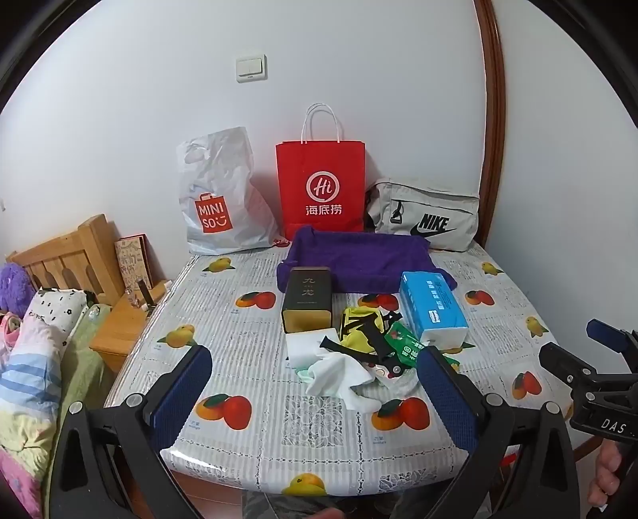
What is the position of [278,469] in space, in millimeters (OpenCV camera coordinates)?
(-43, 231, 226)

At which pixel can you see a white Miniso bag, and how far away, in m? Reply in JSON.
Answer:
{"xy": [217, 199], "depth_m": 0.521}

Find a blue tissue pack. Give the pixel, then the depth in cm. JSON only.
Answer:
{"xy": [432, 307], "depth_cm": 37.2}

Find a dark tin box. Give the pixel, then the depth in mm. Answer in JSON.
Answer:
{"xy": [307, 300], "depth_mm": 393}

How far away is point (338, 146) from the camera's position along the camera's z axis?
0.55m

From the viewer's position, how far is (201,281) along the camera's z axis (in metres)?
0.54

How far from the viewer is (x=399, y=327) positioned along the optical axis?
1.140 ft

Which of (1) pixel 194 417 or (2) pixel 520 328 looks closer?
(1) pixel 194 417

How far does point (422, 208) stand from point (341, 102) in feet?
1.27

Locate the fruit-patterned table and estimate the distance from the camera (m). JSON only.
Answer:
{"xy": [247, 343], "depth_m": 0.398}

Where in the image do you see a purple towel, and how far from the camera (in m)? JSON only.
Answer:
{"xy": [359, 255], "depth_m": 0.613}

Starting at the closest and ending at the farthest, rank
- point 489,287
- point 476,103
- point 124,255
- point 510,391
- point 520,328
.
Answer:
point 510,391, point 520,328, point 489,287, point 476,103, point 124,255

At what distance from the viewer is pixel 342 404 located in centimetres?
30.2

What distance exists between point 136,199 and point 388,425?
978mm

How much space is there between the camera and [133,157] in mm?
597

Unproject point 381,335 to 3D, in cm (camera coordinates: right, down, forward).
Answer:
(9.4, 8.3, 33.5)

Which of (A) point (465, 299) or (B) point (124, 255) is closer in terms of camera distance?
(A) point (465, 299)

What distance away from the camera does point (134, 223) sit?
2.403 ft

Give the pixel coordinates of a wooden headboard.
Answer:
(67, 255)

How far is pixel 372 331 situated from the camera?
0.34m

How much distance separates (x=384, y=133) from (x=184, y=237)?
29.74 inches

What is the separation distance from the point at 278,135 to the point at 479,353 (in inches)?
28.82

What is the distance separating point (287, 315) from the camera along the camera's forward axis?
1.270ft
